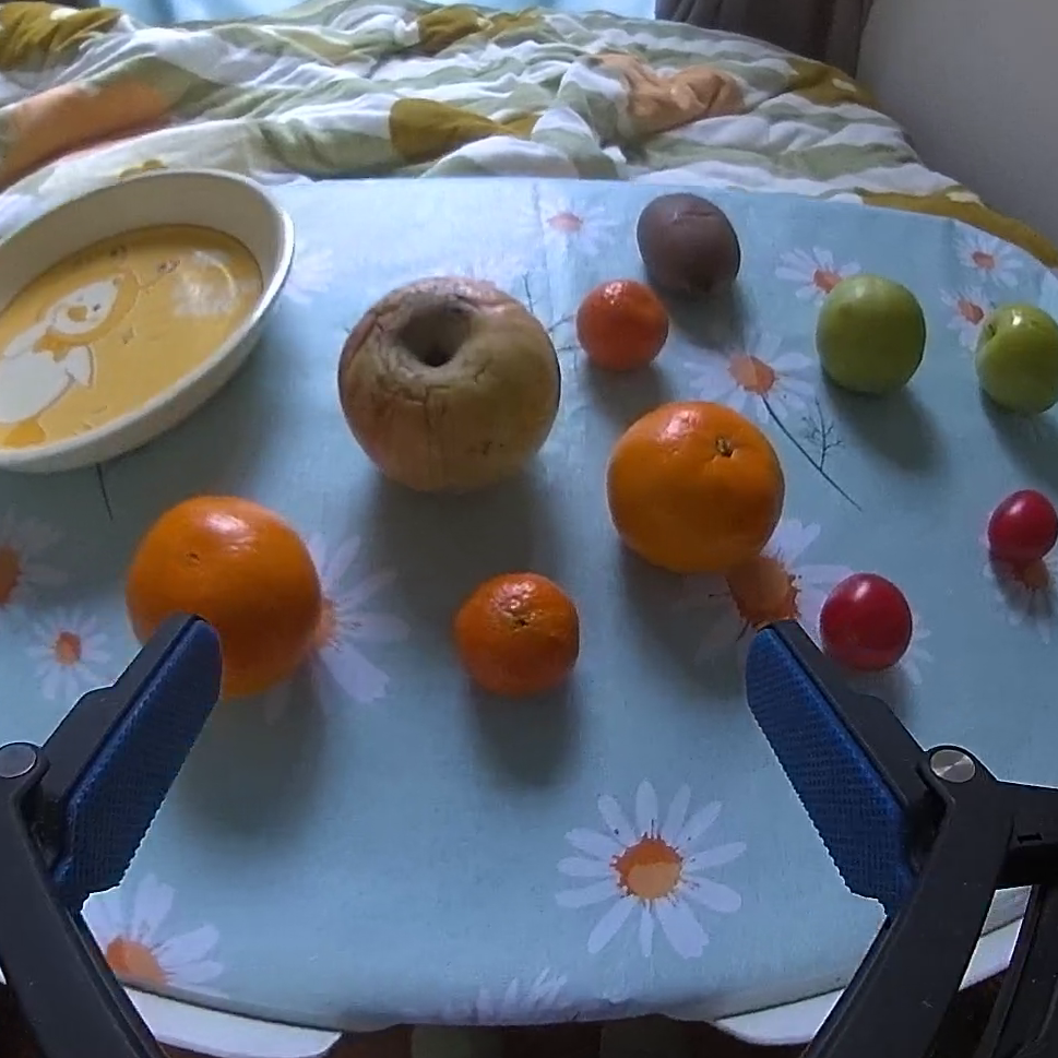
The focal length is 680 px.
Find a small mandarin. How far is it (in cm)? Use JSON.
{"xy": [516, 632], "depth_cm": 17.7}
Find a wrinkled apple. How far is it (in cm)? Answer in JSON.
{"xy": [449, 384], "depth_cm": 19.8}
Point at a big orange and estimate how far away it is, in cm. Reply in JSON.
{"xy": [225, 592], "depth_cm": 16.3}
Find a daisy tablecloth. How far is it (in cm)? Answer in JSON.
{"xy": [383, 816], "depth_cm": 16.9}
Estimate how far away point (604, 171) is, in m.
0.673
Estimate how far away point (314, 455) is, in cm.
25.0
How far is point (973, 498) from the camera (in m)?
0.237
